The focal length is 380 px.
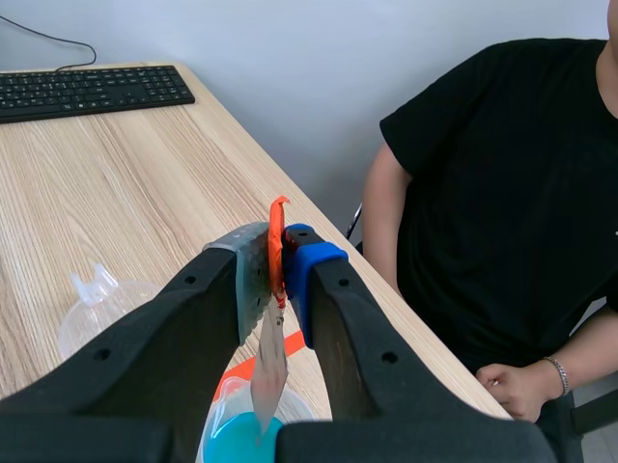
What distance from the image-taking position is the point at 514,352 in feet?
2.11

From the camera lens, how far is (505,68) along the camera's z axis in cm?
56.2

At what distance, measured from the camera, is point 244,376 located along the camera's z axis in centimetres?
39.9

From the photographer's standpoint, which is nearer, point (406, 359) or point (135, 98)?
point (406, 359)

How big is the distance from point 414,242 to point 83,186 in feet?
1.77

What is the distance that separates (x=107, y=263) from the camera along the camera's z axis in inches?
17.52

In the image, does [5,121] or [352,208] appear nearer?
[5,121]

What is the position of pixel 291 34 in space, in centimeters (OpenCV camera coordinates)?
(-4.7, -38.5, 73.9)

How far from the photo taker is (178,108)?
0.69 metres

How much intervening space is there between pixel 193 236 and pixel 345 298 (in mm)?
455

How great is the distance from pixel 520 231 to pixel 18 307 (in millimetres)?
658

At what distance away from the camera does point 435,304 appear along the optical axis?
0.66 m

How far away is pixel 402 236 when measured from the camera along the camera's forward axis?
72.1 centimetres

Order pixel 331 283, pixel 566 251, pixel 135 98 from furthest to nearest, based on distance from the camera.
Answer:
pixel 135 98 → pixel 566 251 → pixel 331 283

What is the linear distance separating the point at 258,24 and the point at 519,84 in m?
0.49

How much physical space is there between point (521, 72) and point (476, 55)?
0.288ft

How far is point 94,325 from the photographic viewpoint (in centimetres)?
33.6

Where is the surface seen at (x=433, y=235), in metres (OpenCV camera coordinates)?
(0.208, 0.011, 0.667)

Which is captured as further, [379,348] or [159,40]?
[159,40]

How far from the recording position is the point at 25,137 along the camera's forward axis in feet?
1.79

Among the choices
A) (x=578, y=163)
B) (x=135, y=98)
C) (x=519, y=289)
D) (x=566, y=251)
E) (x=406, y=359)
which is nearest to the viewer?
(x=406, y=359)

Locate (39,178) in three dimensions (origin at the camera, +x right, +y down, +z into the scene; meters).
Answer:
(-0.372, -0.068, 0.502)

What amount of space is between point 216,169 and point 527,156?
472 mm
